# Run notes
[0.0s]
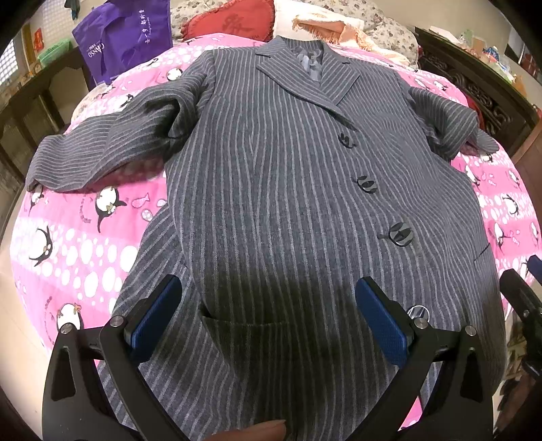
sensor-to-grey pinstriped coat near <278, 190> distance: 177 mm
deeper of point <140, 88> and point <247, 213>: point <140, 88>
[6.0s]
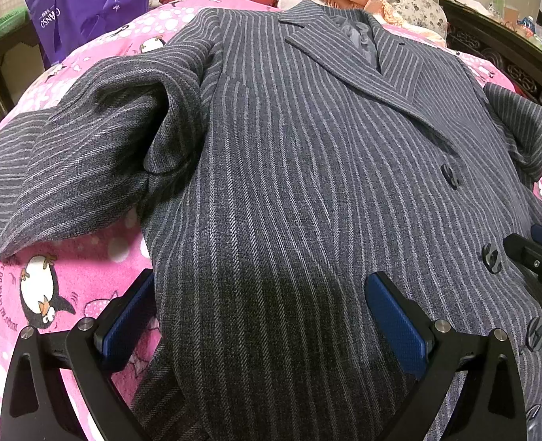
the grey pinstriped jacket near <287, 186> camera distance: 120 mm
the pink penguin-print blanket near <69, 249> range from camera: 103 mm
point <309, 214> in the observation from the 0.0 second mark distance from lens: 161 mm
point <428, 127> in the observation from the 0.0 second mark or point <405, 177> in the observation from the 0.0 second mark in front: point <405, 177> in the observation from the 0.0 second mark
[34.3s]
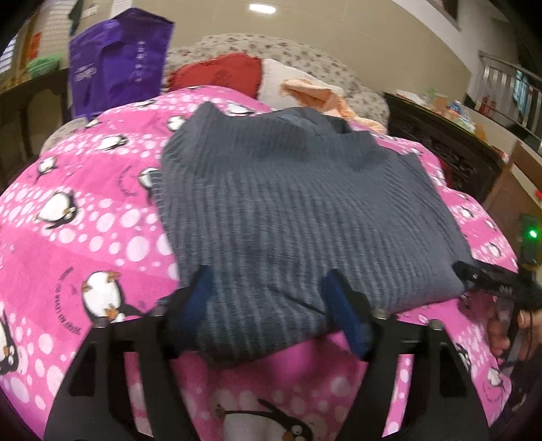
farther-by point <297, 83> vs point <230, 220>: 536 mm
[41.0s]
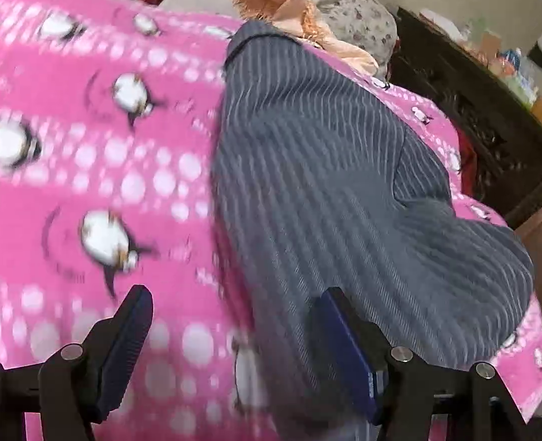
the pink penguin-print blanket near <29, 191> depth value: 158 mm
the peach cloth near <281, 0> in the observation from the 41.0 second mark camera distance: 577 mm
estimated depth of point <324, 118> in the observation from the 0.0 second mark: 233 mm
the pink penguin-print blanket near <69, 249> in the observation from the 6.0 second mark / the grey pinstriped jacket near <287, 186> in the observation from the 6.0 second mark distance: 128 mm
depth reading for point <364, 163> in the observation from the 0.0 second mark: 203 mm
